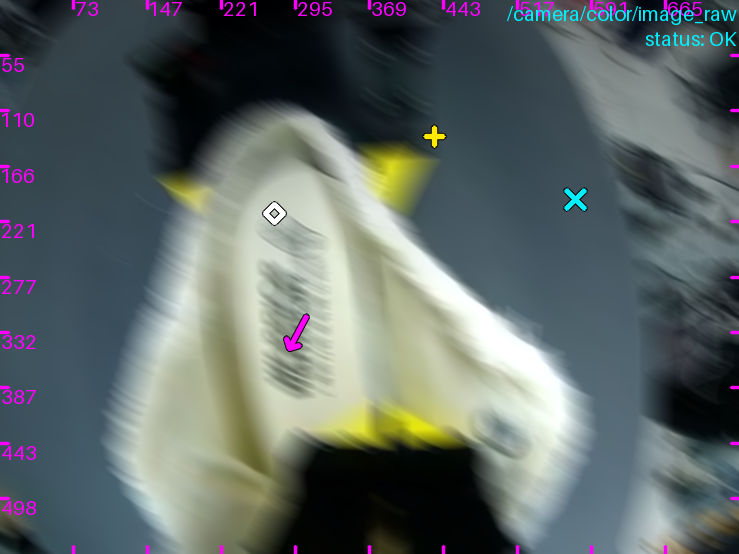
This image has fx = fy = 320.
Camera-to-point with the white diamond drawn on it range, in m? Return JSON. {"result_m": 0.123}
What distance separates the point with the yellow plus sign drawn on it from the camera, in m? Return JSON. {"result_m": 0.163}
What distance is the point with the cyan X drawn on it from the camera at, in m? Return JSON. {"result_m": 0.165}
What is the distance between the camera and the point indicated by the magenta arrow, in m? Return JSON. {"result_m": 0.116}
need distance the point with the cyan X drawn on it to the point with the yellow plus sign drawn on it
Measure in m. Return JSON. {"result_m": 0.097}
